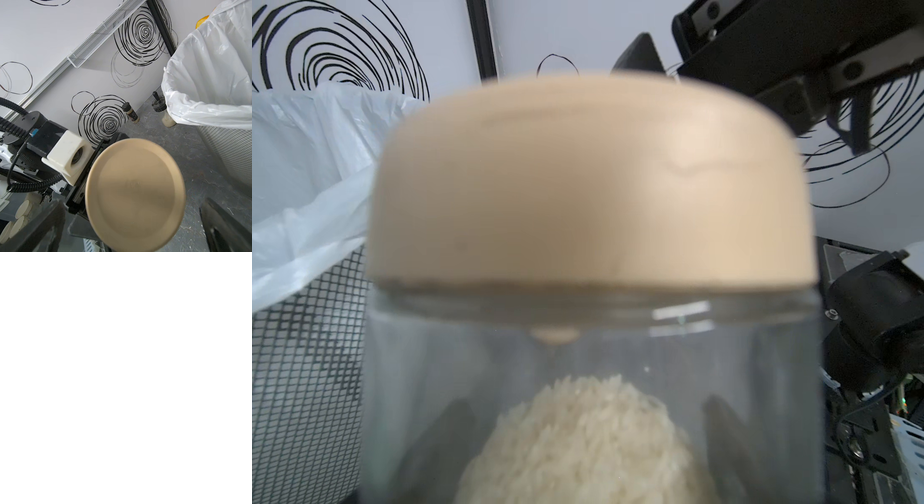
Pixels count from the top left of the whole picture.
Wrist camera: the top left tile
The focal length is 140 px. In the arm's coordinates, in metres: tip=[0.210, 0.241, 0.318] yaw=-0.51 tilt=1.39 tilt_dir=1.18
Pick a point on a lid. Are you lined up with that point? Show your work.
Lid: pixel (135, 194)
Going straight down, the gripper lands at: (140, 210)
Offset right in the picture ≈ -0.001 m
Offset up in the picture ≈ 0.010 m
Picture right, in the arm's axes = (cos(yaw), sin(yaw)) = (cos(-0.51), sin(-0.51)) = (0.873, -0.488)
Picture up, in the arm's axes = (-sin(yaw), cos(yaw)) = (0.488, 0.873)
Move = offset right × picture right + offset up × picture up = -0.001 × (0.873, -0.488) + 0.010 × (0.488, 0.873) = (0.004, 0.009) m
New position = tip + move = (0.210, 0.241) + (0.004, 0.009) = (0.214, 0.250) m
Length of the move = √(0.004² + 0.009²) = 0.010 m
Lined up (within 0.02 m)? 0.010 < 0.02, so yes
